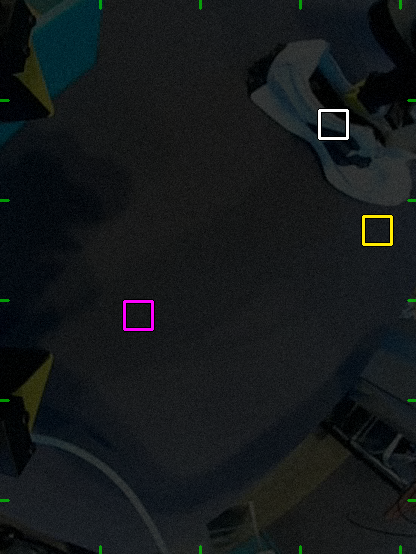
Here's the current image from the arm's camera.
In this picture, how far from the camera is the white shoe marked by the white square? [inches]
about 12.5 in
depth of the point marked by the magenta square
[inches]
about 14.1 in
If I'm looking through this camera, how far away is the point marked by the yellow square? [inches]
about 18.9 in
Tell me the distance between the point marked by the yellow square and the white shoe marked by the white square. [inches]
about 9.2 in
